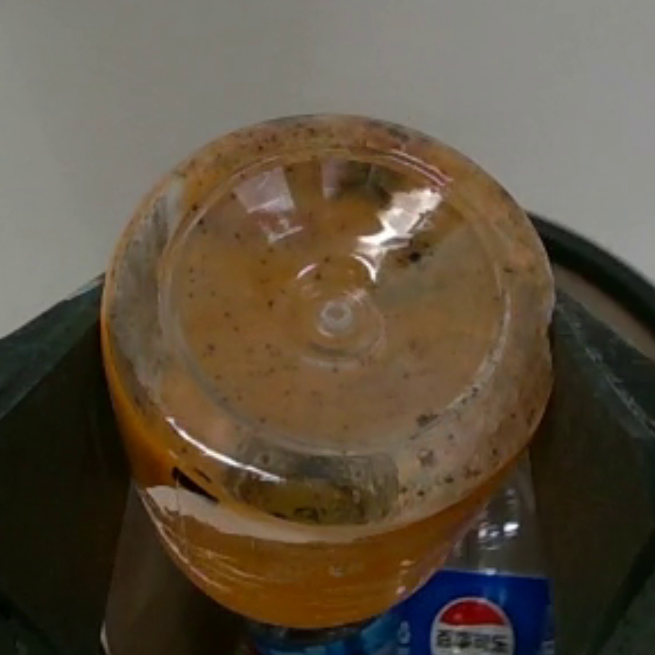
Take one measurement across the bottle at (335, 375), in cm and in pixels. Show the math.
Actual size ~ 6.0 cm
Edge pixels: (126, 229), (494, 486)
Size in pixels = sqrt((494 - 126)**2 + (486 - 229)**2) = 449 px
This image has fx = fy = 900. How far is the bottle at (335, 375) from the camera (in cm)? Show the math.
Distance = focal length * actual size / size in pixels = 900 * 6.0 / 449 = 12.0 cm
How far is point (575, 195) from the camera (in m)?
0.47
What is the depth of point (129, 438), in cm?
11.4
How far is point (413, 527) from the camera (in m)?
0.11
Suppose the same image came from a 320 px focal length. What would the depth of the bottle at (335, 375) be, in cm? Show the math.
Distance = focal length * actual size / size in pixels = 320 * 6.0 / 449 = 4.3 cm
